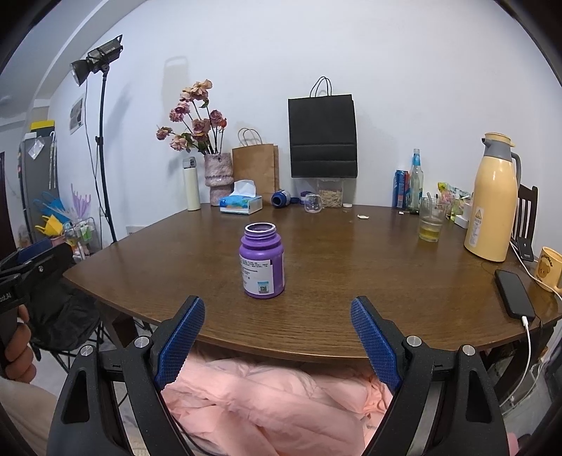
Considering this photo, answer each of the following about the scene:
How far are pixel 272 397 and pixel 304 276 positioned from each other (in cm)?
20.9

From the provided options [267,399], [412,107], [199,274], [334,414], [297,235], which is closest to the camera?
[334,414]

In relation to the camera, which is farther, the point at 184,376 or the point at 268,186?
the point at 268,186

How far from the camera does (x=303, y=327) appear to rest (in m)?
0.243

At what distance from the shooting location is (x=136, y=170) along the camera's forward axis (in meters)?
1.117

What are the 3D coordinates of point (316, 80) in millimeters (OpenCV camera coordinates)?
(164, -667, 725)

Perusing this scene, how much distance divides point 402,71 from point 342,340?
1027mm

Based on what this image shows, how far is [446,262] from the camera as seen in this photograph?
1.161 feet

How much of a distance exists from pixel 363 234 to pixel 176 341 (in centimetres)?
53.3

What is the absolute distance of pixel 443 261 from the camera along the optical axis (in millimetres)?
363

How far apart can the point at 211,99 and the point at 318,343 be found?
1086 mm

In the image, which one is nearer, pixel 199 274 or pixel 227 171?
pixel 199 274

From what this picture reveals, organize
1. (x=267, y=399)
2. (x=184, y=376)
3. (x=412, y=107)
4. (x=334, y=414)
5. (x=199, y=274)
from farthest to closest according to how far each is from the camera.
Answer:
1. (x=412, y=107)
2. (x=199, y=274)
3. (x=184, y=376)
4. (x=267, y=399)
5. (x=334, y=414)

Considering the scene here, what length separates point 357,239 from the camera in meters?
0.500

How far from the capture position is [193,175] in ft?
2.767

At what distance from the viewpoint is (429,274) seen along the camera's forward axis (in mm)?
323

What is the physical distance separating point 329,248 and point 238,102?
80.3 centimetres

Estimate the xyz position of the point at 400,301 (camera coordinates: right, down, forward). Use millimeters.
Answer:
(177, 93, 268)

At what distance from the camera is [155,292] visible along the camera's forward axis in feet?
1.021

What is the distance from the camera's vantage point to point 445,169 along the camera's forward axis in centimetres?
70.7

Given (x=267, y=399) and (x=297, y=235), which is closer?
(x=267, y=399)

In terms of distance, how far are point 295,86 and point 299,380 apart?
38.66 inches

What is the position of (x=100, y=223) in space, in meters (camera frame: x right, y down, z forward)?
(-1.516, -0.117, 1.388)
